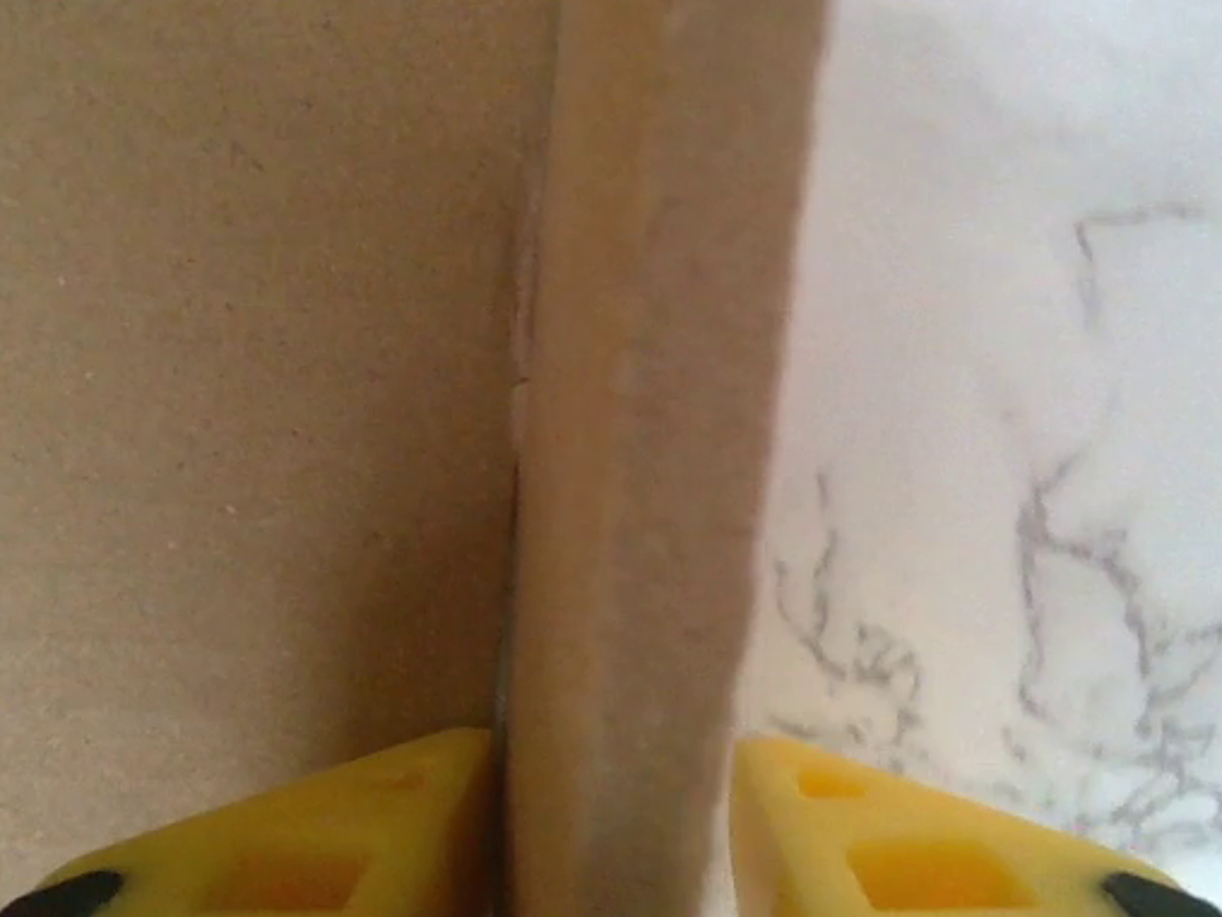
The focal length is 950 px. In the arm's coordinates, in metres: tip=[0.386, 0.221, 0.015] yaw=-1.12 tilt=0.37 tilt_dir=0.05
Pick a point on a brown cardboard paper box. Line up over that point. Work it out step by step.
Brown cardboard paper box: at (196, 95)
Where the gripper would land: (616, 780)
Gap right in the picture: about -0.038 m
Gap up in the picture: about 0.064 m
Picture right, in the arm's axes = (cos(yaw), sin(yaw)) = (cos(-1.12), sin(-1.12)) = (0.436, -0.900)
Picture up, in the arm's axes = (-sin(yaw), cos(yaw)) = (0.900, 0.436)
Move = gap right * picture right + gap up * picture up = -0.038 * (0.436, -0.900) + 0.064 * (0.900, 0.436) = (0.041, 0.062) m
New position = tip + move = (0.386, 0.221) + (0.041, 0.062) = (0.427, 0.283) m
Distance to move = sqrt(0.041^2 + 0.062^2) = 0.074 m
Already lined up (within 0.02 m)? 0.074 >= 0.02, so no
